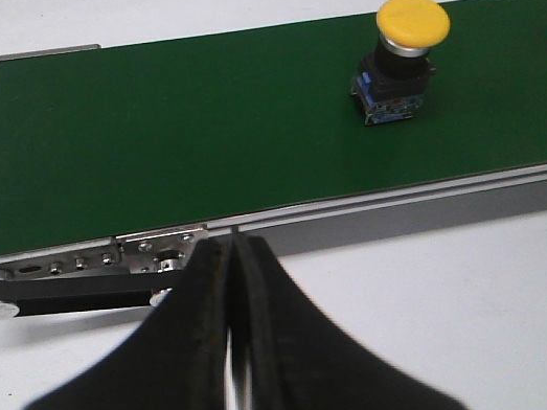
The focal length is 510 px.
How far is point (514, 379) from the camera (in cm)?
31.1
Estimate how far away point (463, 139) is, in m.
0.325
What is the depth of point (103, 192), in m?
0.303
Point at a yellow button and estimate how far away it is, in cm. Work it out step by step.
Pixel: (413, 21)
Edge pixels: (377, 21), (449, 21)
Apparent size = 449 - 377 = 72 px
Actual size ≈ 3.8 cm
Distance = focal length * actual size / apparent size = 510 * 3.8 / 72 = 26.9 cm
